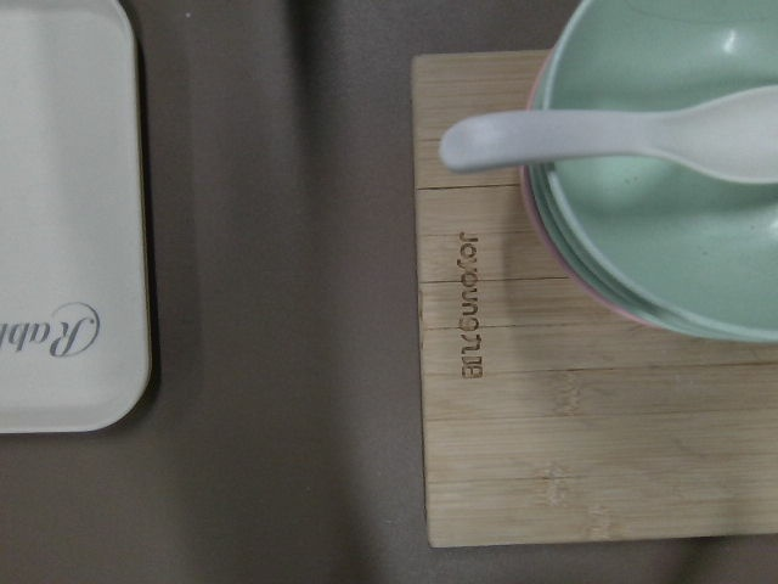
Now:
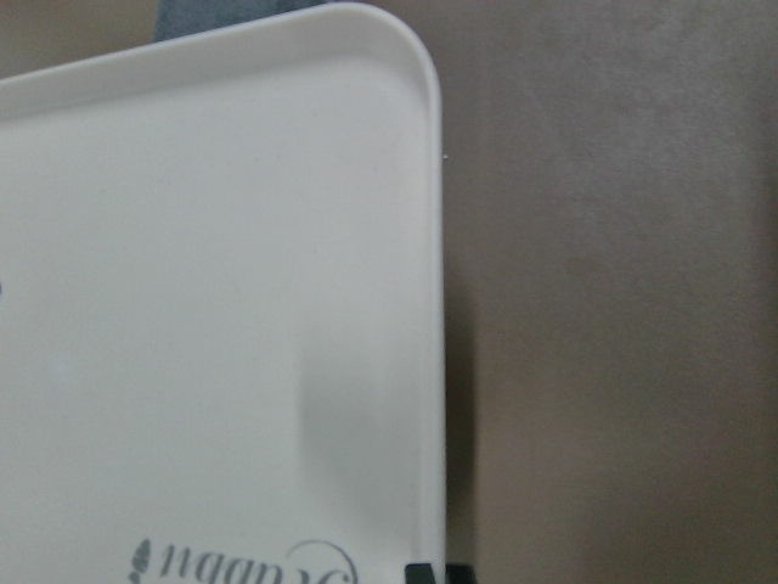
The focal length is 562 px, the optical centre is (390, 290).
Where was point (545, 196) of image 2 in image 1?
out of view
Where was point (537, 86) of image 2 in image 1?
out of view
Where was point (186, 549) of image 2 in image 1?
out of view
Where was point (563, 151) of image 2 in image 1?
out of view
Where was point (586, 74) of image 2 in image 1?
out of view
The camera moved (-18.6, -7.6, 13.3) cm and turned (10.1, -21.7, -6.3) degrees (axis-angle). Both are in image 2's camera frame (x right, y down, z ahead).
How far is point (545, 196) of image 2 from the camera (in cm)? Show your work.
In image 1: out of view, so can't triangulate
Depth ≈ 24.6 cm
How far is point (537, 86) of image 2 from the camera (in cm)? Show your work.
In image 1: out of view, so can't triangulate
Depth ≈ 25.5 cm
